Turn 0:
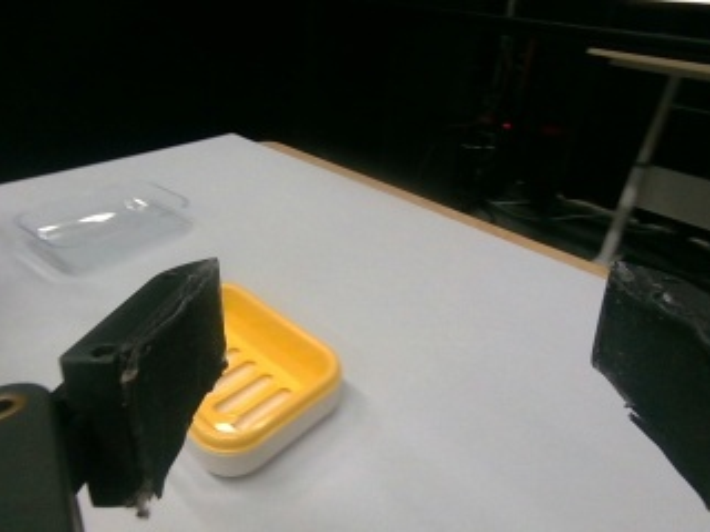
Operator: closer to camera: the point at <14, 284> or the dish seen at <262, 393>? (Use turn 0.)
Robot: The dish seen at <262, 393> is closer.
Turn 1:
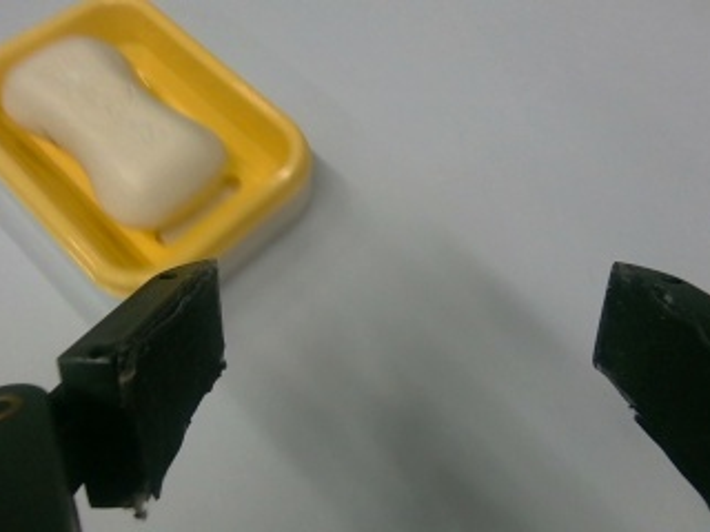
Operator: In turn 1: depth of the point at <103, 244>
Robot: Around 0.176 meters.
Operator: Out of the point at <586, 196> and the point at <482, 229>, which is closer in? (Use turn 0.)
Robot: The point at <482, 229> is nearer the lens.
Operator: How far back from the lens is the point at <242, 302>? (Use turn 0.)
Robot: 0.342 meters from the camera.
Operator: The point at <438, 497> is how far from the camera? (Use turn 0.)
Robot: Approximately 0.259 meters.
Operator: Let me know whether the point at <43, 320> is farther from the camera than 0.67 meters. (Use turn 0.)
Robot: No.
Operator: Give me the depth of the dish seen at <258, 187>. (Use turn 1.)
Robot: That's 0.179 meters.
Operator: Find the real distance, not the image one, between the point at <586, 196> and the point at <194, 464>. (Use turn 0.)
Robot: Best guess: 2.066 meters.
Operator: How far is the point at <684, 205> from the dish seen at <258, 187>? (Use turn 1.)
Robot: My estimate is 0.208 meters.
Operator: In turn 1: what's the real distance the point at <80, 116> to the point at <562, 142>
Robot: ~0.218 meters
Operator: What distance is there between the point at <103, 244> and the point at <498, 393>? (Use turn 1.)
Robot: Best guess: 0.161 meters.
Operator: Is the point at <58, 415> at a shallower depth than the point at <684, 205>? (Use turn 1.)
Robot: Yes.
